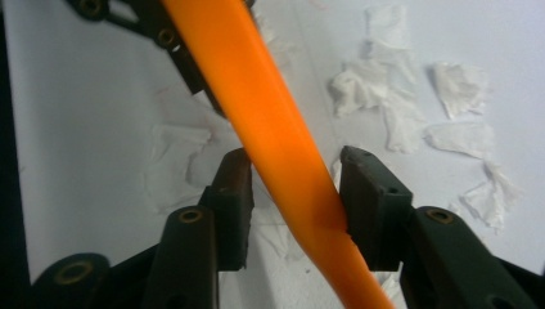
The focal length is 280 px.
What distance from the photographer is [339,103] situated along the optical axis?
0.696 ft

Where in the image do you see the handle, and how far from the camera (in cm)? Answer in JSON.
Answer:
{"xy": [276, 140], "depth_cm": 8.5}

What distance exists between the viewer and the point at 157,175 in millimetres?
177

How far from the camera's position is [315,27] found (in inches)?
8.92

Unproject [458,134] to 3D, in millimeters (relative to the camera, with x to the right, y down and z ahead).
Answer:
(152, -16, 227)

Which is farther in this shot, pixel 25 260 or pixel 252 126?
pixel 25 260

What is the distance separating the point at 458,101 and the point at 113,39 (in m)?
0.271

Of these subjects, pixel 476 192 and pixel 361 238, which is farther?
pixel 476 192

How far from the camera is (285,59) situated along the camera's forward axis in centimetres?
21.4

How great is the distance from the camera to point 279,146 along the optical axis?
0.085 meters

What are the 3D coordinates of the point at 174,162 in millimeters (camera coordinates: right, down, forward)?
(-63, 6, 181)

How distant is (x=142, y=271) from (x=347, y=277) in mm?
68

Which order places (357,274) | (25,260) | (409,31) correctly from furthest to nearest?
(409,31)
(25,260)
(357,274)

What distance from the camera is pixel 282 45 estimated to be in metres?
0.217

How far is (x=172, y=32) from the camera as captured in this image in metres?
0.090

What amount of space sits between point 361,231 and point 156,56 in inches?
7.10

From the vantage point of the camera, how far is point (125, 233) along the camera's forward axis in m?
0.166

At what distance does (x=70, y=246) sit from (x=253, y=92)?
0.504 ft
